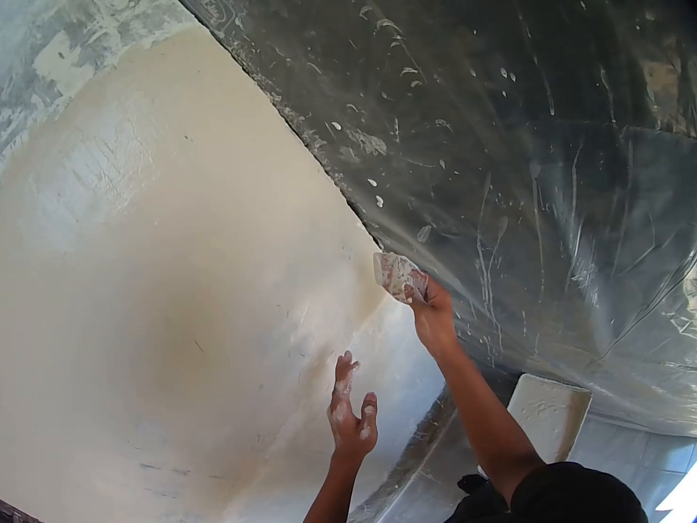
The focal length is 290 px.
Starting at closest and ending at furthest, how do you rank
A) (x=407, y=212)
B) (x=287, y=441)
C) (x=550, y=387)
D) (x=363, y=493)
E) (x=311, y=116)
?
(x=311, y=116), (x=407, y=212), (x=287, y=441), (x=550, y=387), (x=363, y=493)

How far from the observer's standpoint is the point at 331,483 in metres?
0.339

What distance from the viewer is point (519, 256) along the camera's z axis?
0.372 meters

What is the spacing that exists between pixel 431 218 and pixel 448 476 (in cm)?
132.1

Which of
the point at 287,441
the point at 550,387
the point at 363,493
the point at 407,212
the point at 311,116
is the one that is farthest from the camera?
the point at 363,493

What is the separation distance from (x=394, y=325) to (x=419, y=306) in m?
0.266

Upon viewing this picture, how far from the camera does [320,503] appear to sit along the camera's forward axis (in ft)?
1.073

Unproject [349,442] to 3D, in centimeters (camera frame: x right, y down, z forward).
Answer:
(0.5, 25.7, 35.1)

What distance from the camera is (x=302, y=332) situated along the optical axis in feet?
1.548

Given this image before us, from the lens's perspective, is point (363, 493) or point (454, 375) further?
point (363, 493)

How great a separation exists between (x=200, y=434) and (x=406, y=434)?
29.29 inches

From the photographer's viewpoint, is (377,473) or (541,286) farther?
(377,473)

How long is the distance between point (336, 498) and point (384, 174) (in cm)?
49.0

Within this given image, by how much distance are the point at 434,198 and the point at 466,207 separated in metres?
0.047

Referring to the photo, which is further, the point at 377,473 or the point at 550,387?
the point at 377,473

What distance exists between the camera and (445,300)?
1.289 ft

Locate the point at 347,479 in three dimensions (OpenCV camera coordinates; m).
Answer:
(0.005, 0.326, 0.342)

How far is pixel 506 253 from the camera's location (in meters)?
0.385

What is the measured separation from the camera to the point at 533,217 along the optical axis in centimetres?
29.3

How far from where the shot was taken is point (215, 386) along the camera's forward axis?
377mm

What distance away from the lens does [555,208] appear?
257mm

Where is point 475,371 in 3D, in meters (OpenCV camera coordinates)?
(0.182, 0.154, 0.359)

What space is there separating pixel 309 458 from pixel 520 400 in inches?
26.47
